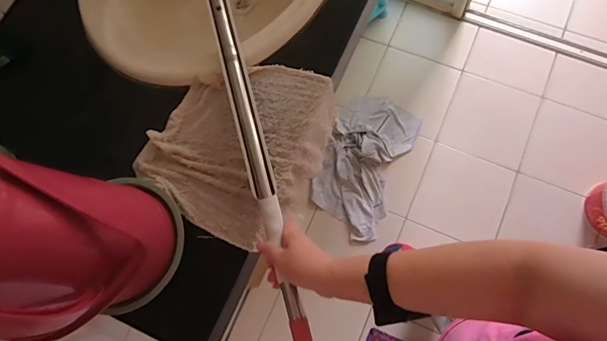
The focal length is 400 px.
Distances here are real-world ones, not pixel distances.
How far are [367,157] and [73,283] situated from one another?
41.69 inches

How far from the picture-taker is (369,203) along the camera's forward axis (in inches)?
54.31

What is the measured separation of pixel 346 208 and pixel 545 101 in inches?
33.84

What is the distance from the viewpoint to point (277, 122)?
0.636m

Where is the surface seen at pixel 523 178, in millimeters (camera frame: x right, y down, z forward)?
(798, 30, 1368)

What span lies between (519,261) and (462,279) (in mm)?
61

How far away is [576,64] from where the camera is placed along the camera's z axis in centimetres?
142.0

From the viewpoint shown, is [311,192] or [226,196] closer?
[226,196]

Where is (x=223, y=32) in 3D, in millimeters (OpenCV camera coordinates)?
(-124, -219, 646)

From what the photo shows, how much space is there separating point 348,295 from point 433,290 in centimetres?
10.0

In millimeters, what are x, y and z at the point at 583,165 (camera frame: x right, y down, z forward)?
(1004, -15, 1328)

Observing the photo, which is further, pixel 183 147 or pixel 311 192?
pixel 311 192

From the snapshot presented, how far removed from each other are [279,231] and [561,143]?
129.0cm

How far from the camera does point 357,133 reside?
1.428 metres

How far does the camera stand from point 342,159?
141.2 centimetres

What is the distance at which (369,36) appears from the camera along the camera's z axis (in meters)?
1.535

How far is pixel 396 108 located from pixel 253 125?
98.0 centimetres

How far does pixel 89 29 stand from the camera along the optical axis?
28.19 inches

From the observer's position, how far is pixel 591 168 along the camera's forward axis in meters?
1.323

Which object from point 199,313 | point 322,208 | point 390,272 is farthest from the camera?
point 322,208

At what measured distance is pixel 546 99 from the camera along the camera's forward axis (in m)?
1.409

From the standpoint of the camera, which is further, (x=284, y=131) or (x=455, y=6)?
(x=455, y=6)

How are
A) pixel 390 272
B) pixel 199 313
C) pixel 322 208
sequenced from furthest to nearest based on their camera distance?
pixel 322 208 → pixel 199 313 → pixel 390 272
